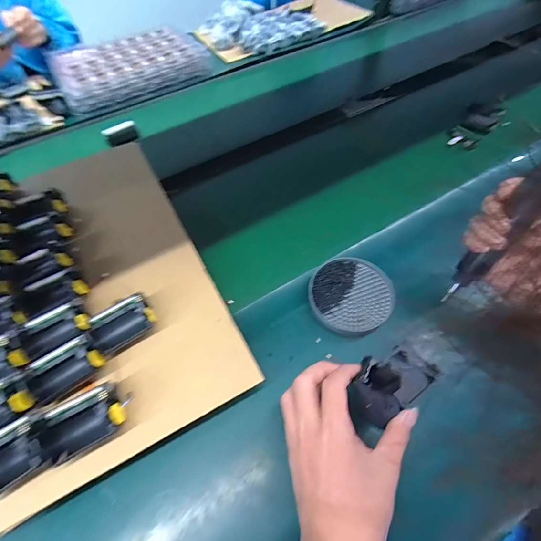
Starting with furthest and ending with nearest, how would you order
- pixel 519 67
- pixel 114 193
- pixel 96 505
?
pixel 519 67 > pixel 114 193 > pixel 96 505

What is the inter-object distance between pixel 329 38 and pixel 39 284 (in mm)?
959

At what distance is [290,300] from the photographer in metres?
0.46

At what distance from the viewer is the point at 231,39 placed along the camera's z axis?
3.069 ft

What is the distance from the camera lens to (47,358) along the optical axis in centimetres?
35.3

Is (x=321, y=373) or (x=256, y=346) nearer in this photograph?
(x=321, y=373)

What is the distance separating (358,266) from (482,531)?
33.0 centimetres

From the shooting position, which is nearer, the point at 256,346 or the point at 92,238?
the point at 256,346

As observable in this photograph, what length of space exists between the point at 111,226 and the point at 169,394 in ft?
0.94

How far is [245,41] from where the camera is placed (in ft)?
2.99

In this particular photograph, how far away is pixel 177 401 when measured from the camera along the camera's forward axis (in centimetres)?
34.8

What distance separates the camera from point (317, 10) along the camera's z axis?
1.03 meters

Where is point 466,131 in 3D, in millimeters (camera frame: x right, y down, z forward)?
(388, -275, 622)

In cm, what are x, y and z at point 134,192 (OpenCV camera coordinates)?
(-22.9, -13.2, 52.8)

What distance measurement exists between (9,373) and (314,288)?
372 millimetres

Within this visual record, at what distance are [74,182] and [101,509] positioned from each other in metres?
0.47

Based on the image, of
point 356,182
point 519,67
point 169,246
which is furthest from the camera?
point 519,67

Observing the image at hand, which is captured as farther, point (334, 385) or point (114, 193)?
point (114, 193)

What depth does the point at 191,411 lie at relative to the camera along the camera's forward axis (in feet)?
1.14

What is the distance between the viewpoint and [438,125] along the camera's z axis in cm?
83.2

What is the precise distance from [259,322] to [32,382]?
10.60 inches

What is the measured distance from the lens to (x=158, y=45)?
874 mm

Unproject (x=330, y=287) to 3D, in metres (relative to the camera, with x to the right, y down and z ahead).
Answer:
(0.086, 0.025, 0.450)
